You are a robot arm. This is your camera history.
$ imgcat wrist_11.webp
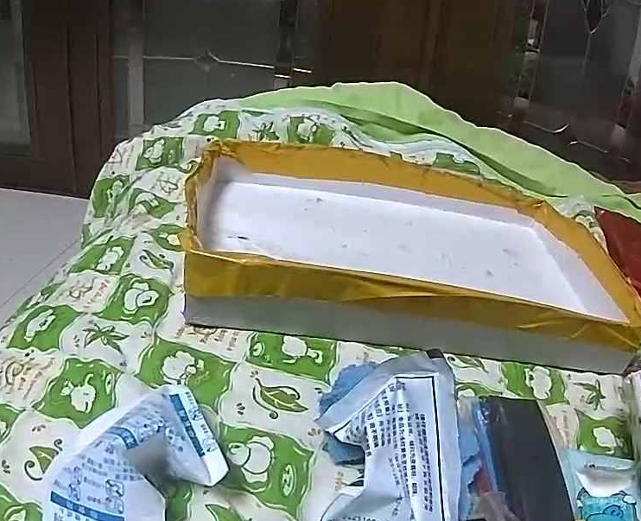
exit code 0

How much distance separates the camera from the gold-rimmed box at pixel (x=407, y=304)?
Maybe 267 mm.

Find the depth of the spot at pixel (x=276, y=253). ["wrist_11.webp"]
The camera is 352 mm from the spot at pixel (x=276, y=253).

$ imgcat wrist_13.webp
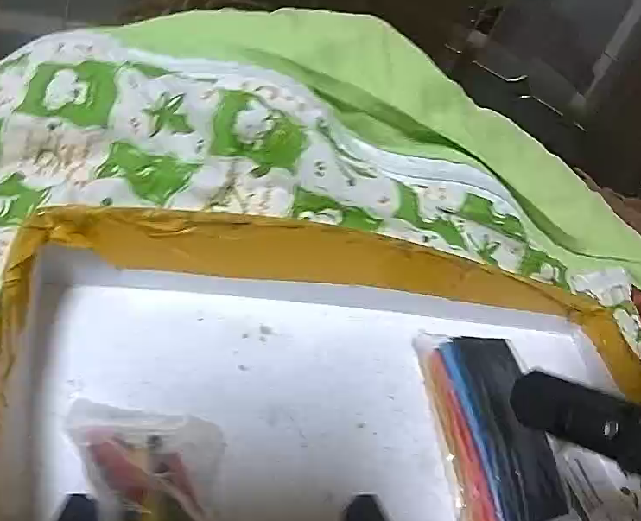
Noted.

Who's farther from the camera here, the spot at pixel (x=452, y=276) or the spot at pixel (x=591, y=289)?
The spot at pixel (x=591, y=289) is deeper.

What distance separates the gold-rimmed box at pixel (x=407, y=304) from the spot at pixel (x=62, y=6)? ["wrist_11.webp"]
Just about 1355 mm.

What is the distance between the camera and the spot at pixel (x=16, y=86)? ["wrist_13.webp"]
The spot at pixel (x=16, y=86) sits about 217 mm away.

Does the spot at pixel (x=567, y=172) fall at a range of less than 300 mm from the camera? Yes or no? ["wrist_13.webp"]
No.

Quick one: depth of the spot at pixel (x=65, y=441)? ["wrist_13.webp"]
Around 135 mm.

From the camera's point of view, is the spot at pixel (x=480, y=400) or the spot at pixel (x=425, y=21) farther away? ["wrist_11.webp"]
The spot at pixel (x=425, y=21), it's more distant.

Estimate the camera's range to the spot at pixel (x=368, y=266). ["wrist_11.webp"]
Looks like 361 mm.

